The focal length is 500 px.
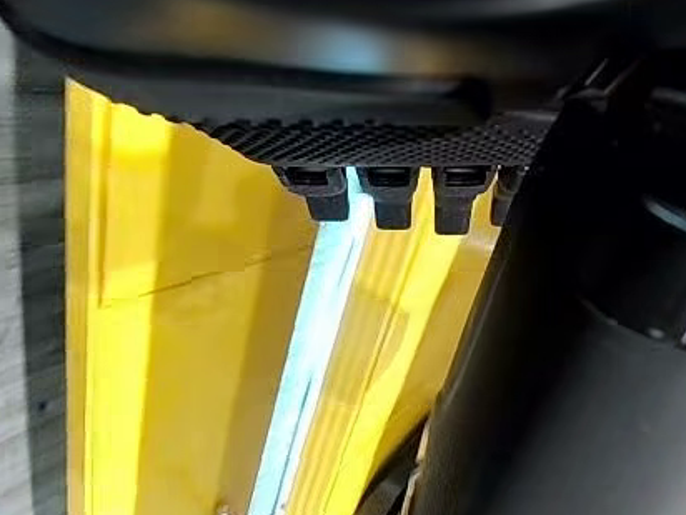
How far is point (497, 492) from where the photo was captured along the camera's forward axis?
0.203 ft

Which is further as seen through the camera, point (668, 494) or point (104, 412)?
point (104, 412)

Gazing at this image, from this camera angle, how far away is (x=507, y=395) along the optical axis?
5.8 centimetres

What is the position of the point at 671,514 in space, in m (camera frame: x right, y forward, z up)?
(0.039, 0.054, -0.031)

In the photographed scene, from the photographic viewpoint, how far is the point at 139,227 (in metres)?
0.71

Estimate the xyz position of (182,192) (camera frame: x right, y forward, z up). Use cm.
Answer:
(-21.5, 73.6, 8.8)

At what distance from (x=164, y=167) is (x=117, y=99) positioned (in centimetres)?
66.0

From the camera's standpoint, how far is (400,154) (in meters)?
0.10

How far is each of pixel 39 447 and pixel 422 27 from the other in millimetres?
1206

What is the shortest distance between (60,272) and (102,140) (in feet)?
1.22

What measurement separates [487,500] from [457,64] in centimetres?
5.4

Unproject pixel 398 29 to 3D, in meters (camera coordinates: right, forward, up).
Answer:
(0.006, 0.050, 0.023)

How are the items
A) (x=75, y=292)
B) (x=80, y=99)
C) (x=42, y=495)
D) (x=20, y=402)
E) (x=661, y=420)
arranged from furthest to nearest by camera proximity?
(x=42, y=495)
(x=20, y=402)
(x=75, y=292)
(x=80, y=99)
(x=661, y=420)

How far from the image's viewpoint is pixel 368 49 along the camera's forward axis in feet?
0.17

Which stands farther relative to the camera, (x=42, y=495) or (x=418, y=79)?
(x=42, y=495)

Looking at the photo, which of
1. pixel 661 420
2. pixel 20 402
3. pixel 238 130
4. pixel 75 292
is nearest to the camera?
pixel 661 420

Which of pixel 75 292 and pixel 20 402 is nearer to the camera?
pixel 75 292

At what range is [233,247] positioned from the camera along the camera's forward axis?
874 millimetres

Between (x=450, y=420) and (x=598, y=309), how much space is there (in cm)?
3.0

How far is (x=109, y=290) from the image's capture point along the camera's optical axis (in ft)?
2.37

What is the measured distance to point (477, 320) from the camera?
0.07m

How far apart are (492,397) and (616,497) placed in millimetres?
18

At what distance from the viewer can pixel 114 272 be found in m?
0.71
